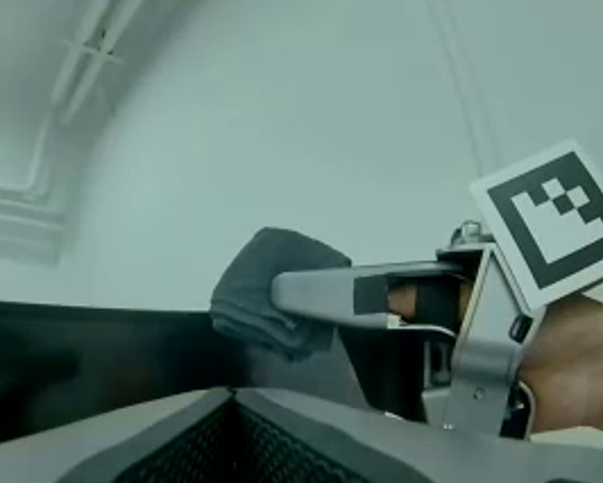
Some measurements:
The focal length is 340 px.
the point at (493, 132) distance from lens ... 56 centimetres.
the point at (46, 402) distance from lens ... 13 centimetres.
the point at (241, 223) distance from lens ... 103 centimetres.
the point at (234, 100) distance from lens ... 116 centimetres.
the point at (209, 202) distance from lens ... 117 centimetres.
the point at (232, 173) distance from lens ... 110 centimetres.
